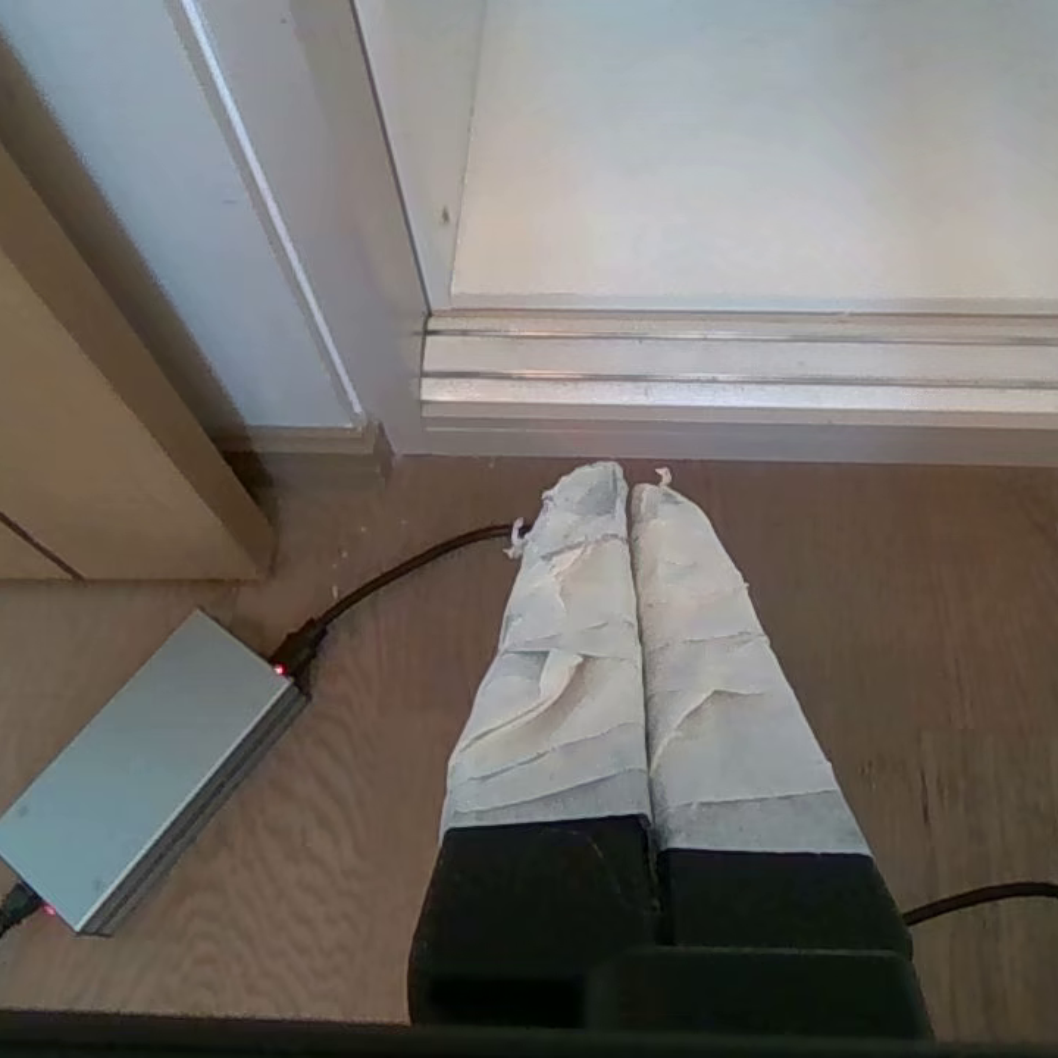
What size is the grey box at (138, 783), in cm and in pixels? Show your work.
Actual span ~ 21.1 cm
Edge pixels: (38, 893), (256, 656)
Span in the image = sqrt((256 - 38)**2 + (893 - 656)**2) = 322 px
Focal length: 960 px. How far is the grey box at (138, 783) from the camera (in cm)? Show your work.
Depth = focal length * actual span / span in the image = 960 * 21.1 / 322 = 62.9 cm
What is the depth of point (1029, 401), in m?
0.740
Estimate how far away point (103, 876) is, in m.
0.639
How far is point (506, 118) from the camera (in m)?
0.891
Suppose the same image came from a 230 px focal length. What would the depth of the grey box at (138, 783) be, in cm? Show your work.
Depth = focal length * actual span / span in the image = 230 * 21.1 / 322 = 15.1 cm
